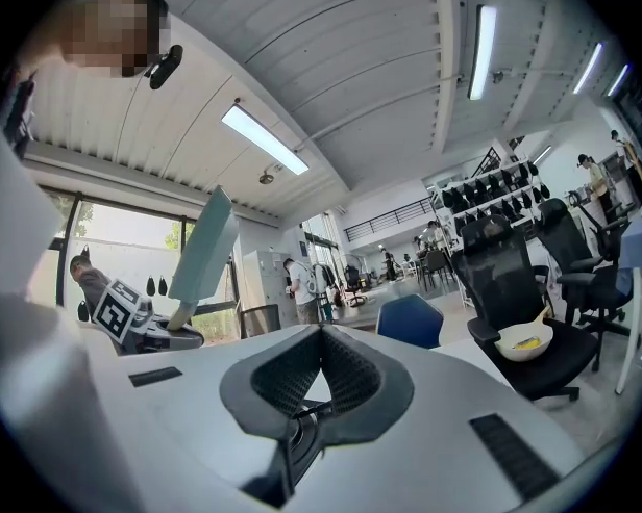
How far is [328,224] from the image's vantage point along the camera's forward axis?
489.3cm

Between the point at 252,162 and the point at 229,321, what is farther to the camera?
the point at 229,321

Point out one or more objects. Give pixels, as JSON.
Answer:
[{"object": "pan", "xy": [202, 252]}]

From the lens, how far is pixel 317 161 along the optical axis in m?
2.31

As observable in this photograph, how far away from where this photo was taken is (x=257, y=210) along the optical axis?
3271mm

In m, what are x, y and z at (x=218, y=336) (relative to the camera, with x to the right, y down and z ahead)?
(-1.724, 1.372, 2.240)

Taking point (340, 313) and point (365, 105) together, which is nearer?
point (365, 105)

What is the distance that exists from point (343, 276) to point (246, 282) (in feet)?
9.72

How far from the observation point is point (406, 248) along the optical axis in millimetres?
4529

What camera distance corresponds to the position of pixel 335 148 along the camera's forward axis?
2.08 m

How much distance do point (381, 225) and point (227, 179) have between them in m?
4.08

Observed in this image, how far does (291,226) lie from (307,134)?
2346 mm

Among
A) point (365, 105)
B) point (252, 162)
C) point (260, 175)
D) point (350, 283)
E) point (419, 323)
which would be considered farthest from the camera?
point (350, 283)

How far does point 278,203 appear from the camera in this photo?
10.638ft

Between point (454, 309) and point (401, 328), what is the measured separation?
5.811 ft

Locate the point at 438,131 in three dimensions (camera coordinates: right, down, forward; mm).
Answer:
(1972, -2069, 1812)

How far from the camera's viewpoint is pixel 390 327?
3.120 ft

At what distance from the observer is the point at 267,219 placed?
3.49 m
